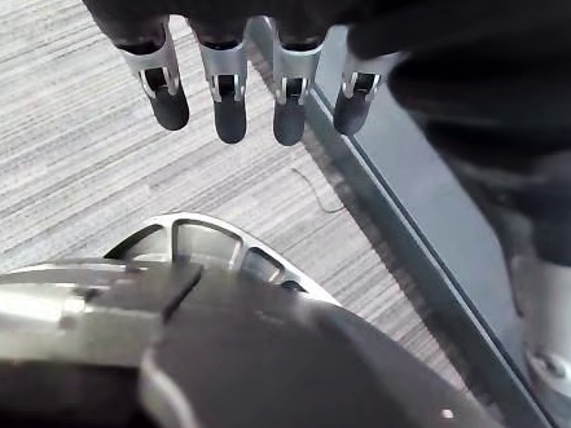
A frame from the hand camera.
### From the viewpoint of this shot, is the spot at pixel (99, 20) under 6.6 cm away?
no

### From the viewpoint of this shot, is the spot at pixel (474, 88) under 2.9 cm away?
no

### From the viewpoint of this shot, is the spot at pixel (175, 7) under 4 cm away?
no

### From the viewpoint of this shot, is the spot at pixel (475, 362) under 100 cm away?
yes

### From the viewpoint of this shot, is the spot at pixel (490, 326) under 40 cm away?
no

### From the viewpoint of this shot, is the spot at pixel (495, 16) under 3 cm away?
no

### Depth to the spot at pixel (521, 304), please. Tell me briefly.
I'd estimate 10.6 cm.

